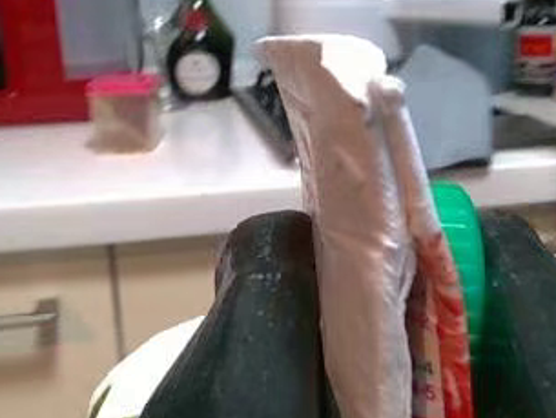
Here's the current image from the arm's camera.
which nearer the spot at (372, 365) vs the small pink-lidded cup near (123, 114) ... spot at (372, 365)
line length the flat food packet near (369, 333) to the small pink-lidded cup near (123, 114) (inches) ... 26.2
d(the dark bottle near (197, 24), the spot at (471, 258)) (inches) ... 37.4
the dark bottle near (197, 24) distance to camera (inches) ... 38.7
